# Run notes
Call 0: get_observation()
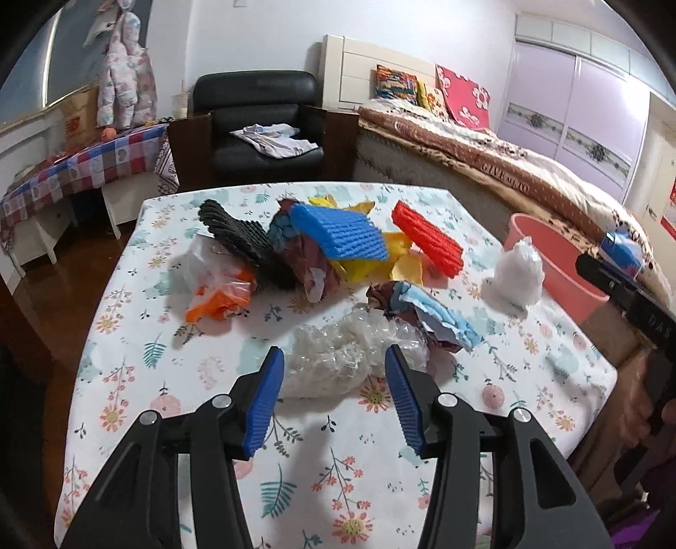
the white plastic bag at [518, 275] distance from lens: 225 mm
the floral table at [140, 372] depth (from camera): 140 mm
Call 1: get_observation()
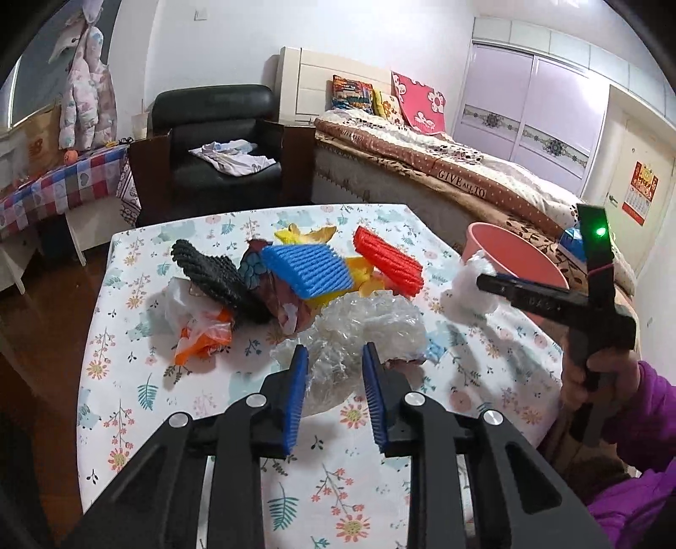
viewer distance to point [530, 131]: 1839 mm
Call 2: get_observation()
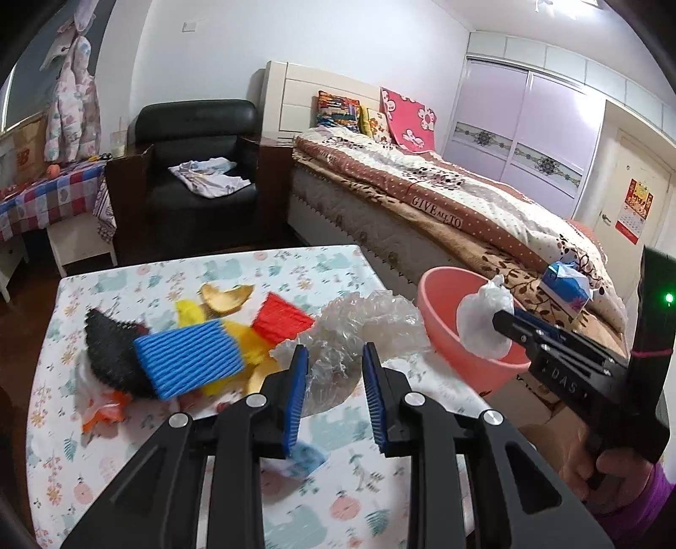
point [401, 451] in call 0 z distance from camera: 129 mm
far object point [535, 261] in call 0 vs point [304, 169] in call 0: point [304, 169] in call 0
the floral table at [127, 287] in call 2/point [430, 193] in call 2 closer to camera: the floral table at [127, 287] in call 2
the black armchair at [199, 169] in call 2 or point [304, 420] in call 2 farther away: the black armchair at [199, 169] in call 2
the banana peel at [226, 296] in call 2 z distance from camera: 308 mm
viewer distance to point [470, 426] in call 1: 68 mm
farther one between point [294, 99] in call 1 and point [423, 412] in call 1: point [294, 99] in call 1
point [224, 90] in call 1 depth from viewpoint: 1189 mm
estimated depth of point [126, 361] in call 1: 165 mm
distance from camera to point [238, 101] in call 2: 1324 mm
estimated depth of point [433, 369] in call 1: 216 mm
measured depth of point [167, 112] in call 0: 1052 mm
